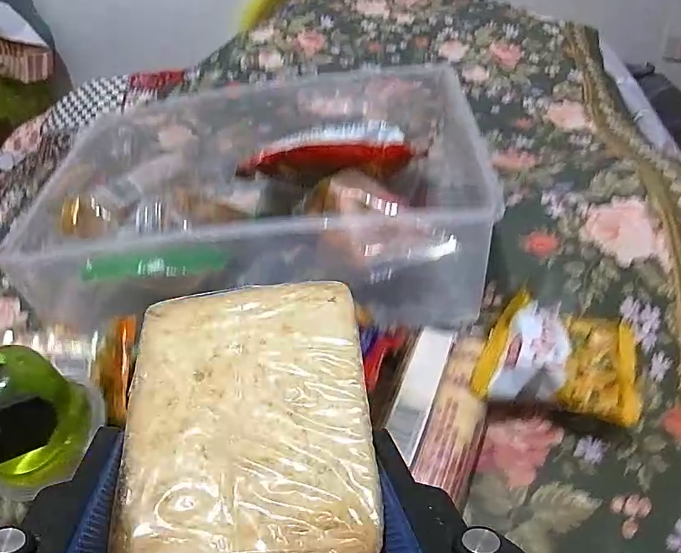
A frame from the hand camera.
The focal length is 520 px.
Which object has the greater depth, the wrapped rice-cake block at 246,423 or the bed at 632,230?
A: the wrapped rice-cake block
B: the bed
B: the bed
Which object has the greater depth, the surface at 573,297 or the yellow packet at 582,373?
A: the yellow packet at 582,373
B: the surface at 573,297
B: the surface at 573,297
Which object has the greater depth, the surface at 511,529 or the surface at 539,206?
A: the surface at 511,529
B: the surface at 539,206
B: the surface at 539,206
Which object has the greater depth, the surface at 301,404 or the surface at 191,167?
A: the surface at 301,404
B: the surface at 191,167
B: the surface at 191,167
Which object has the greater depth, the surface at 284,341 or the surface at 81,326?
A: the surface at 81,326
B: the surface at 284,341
A: the surface at 81,326
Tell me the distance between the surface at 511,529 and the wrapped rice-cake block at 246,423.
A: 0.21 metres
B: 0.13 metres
B: 0.13 metres
